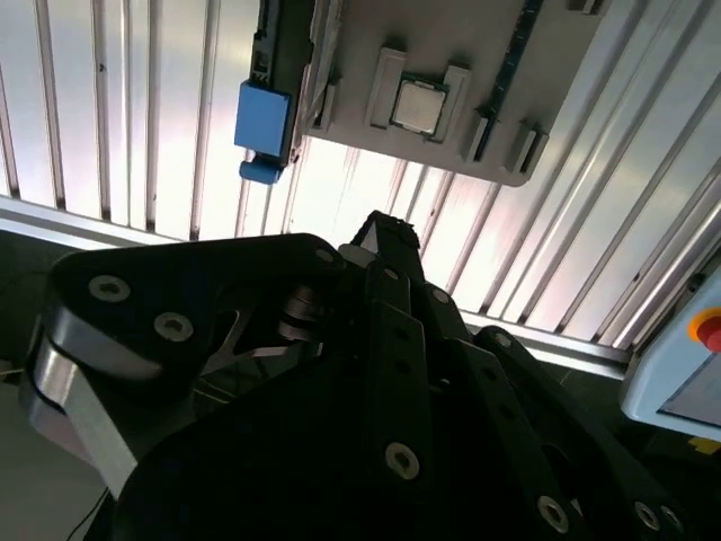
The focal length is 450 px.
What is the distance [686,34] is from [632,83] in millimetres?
41

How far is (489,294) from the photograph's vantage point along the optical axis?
0.425 meters

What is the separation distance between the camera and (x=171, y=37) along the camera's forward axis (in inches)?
12.64

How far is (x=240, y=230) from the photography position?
15.86 inches

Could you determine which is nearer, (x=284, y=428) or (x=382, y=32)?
(x=284, y=428)

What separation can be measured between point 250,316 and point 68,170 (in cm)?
37.0

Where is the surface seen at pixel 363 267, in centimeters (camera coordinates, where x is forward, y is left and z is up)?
(12.6, -0.1, 0.0)

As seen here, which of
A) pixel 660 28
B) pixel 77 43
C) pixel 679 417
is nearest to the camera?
pixel 660 28

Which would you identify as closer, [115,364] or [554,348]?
[115,364]

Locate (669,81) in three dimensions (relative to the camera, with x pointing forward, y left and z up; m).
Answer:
(0.318, -0.225, 0.135)

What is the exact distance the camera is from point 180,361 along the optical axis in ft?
0.222

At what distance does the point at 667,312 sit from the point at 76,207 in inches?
21.80

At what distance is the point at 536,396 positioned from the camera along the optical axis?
105 millimetres

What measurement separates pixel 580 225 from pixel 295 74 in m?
0.296

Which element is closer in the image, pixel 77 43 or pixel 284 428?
pixel 284 428

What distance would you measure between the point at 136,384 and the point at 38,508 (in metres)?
1.699

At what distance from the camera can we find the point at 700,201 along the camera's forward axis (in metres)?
0.364

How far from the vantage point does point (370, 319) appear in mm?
94

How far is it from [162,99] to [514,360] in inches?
13.32

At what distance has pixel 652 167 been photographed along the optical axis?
0.351m

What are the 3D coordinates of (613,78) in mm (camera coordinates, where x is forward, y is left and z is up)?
(320, -184, 137)

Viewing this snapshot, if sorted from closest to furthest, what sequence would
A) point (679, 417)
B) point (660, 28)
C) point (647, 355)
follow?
point (660, 28)
point (647, 355)
point (679, 417)

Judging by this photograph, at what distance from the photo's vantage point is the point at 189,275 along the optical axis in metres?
0.085
